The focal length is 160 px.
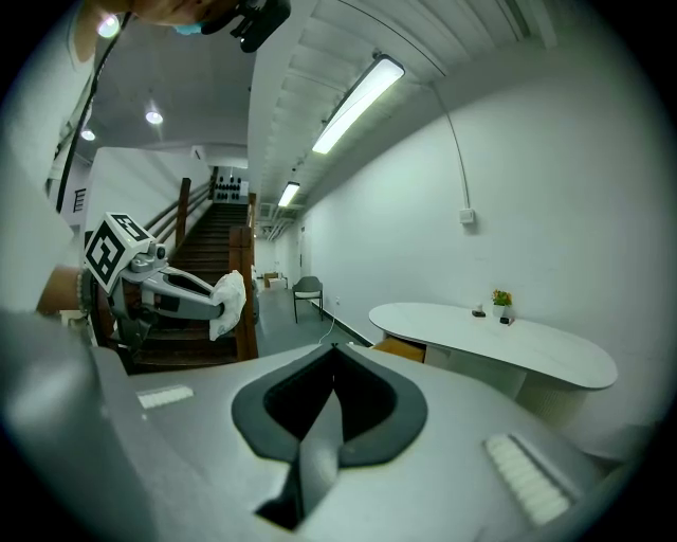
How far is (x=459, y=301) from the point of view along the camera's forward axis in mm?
894

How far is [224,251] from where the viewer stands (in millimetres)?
2982

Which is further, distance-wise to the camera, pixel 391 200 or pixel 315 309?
pixel 315 309

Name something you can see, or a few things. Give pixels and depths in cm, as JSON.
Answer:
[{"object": "wad", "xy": [230, 302], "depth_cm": 16.2}]

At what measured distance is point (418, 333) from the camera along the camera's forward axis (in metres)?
0.61

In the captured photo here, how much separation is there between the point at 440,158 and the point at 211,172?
6.11 m

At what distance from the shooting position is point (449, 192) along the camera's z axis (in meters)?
0.93

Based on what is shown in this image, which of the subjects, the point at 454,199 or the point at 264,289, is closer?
the point at 454,199

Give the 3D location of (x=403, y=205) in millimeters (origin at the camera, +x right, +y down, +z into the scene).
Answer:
(584, -537, 1312)

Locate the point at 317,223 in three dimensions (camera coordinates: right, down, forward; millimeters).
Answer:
(-400, -861, 3159)

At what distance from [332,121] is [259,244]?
4.48 m

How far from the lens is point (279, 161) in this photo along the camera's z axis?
2277 mm

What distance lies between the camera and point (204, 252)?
9.005 feet

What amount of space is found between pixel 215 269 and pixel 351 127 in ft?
10.54

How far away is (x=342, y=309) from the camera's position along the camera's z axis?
7.657 feet

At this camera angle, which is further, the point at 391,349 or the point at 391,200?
the point at 391,200

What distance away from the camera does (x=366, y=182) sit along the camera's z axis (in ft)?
5.80

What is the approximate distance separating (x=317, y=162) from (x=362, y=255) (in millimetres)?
1796
